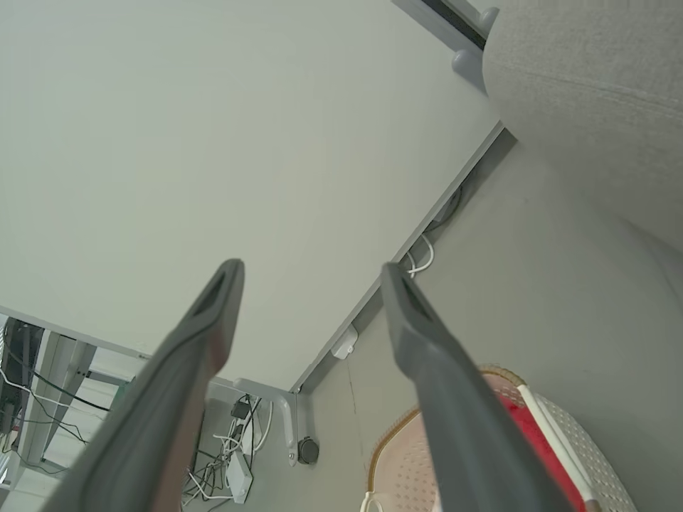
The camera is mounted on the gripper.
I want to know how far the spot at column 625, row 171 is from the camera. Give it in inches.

Close to 10.0 inches.

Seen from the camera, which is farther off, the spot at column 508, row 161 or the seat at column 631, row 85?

The spot at column 508, row 161 is further away.

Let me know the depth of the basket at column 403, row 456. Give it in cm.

Depth: 53.8 centimeters.

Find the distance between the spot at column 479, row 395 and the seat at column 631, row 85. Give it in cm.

It comes to 24.7 centimeters.

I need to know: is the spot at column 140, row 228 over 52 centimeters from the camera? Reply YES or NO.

YES

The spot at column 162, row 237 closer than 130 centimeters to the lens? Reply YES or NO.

YES

